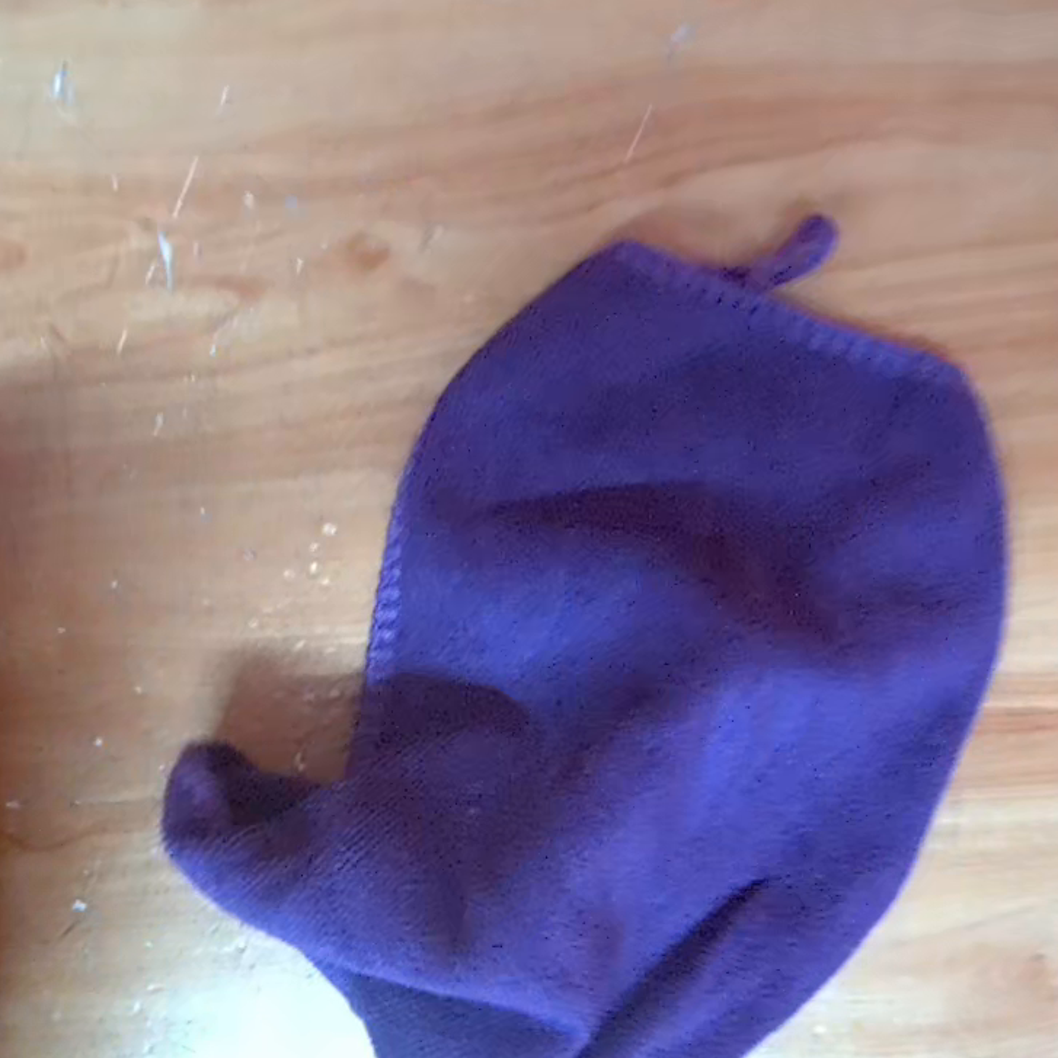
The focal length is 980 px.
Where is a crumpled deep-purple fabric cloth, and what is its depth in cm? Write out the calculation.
Pixel: (668, 718)
Edge pixels: (375, 1053), (890, 339)
Apparent span = sqrt((890 - 375)**2 + (1053 - 339)**2) = 880 px
True span ~ 18.0 cm
Distance from the camera = focal length * true span / apparent span = 980 * 18.0 / 880 = 20.0 cm
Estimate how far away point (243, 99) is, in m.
0.225
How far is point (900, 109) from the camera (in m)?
0.219
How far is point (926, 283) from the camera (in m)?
0.220
